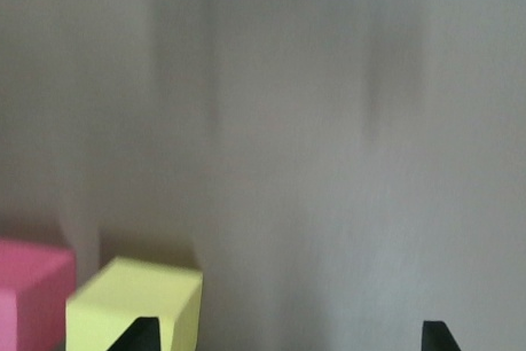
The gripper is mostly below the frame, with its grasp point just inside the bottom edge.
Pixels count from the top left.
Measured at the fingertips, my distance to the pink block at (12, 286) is 19.7 cm.
